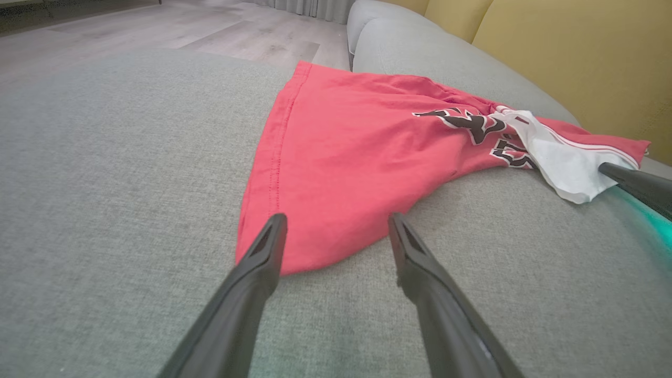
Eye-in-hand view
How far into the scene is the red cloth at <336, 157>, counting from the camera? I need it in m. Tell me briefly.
Depth: 0.192 m.
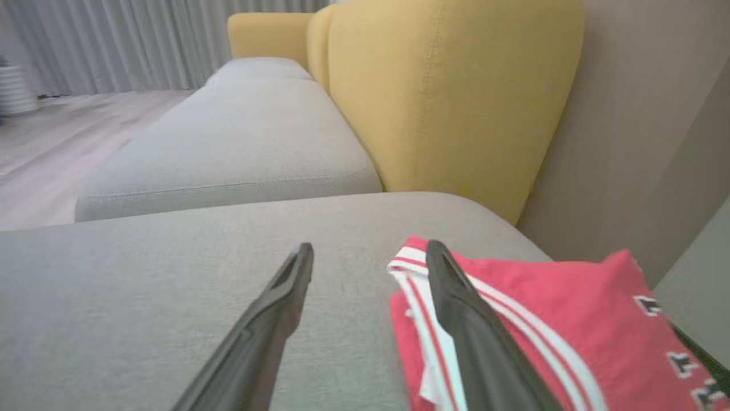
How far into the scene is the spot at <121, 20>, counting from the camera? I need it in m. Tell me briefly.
Depth: 2.532 m.
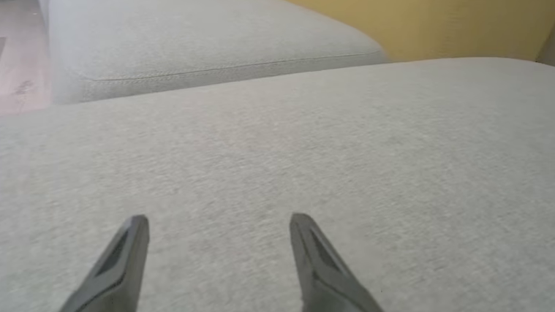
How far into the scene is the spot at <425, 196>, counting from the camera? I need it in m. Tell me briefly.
Depth: 0.194 m.
